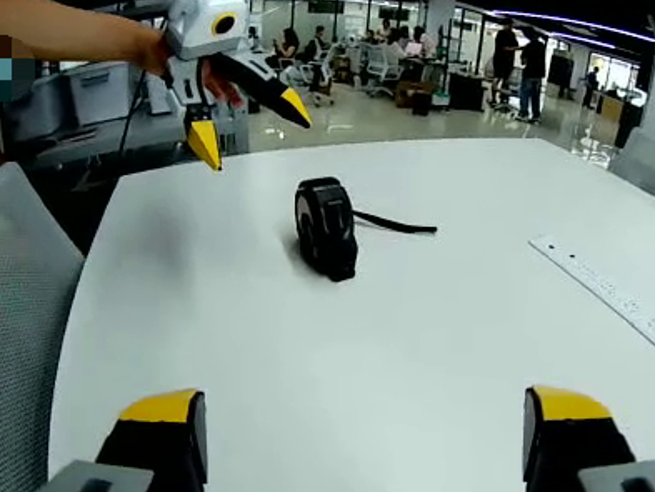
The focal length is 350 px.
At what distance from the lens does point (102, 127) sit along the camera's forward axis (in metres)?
1.057

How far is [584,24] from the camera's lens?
12.530ft

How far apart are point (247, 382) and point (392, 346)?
12.5cm

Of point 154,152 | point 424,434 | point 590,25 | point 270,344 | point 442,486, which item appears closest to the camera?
point 442,486

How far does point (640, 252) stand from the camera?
1.329ft

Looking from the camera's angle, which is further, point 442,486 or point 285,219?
point 285,219

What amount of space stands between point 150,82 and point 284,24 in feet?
16.484

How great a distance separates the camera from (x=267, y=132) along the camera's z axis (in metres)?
3.379

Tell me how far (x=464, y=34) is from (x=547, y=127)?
2.307 m

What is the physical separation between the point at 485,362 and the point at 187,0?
430 millimetres

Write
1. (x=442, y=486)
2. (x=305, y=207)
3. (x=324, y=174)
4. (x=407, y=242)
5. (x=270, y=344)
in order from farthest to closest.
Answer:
(x=324, y=174) → (x=407, y=242) → (x=305, y=207) → (x=270, y=344) → (x=442, y=486)

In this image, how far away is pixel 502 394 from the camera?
0.790 feet

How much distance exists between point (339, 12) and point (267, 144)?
138.75 inches

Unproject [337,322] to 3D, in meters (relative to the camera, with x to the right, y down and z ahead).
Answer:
(0.008, 0.070, 0.316)

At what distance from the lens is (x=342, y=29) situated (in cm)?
506.6

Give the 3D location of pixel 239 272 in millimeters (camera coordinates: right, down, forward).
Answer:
(-96, 29, 373)

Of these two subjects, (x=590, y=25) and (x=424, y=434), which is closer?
(x=424, y=434)

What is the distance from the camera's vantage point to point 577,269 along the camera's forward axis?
1.233 feet

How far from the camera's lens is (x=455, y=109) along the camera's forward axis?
4564mm

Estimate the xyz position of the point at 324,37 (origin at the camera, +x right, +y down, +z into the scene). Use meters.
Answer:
(-0.135, -3.458, 5.152)

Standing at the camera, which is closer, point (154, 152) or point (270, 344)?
point (270, 344)

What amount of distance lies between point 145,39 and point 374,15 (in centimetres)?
597.9

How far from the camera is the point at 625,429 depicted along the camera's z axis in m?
0.185
